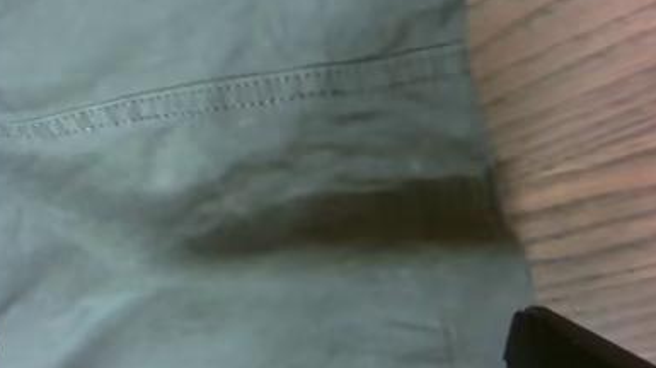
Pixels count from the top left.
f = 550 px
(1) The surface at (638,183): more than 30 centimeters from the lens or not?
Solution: no
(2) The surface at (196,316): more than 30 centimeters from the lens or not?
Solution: no
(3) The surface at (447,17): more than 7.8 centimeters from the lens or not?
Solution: yes
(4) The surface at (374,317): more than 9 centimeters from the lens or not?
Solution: yes
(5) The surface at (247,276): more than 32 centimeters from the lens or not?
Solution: no
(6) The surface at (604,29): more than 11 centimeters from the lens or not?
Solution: yes
